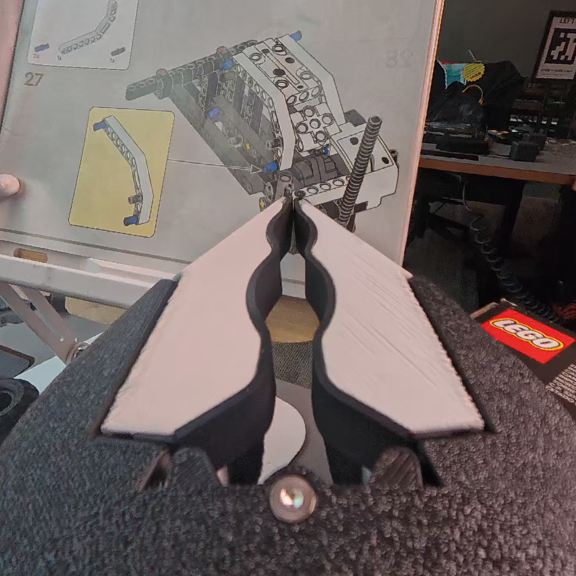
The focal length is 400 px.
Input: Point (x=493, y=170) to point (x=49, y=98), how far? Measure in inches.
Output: 51.3 inches
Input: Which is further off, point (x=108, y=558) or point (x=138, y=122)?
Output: point (x=138, y=122)
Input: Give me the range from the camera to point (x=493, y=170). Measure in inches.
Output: 47.2 inches
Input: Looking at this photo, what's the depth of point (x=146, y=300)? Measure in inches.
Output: 3.6 inches
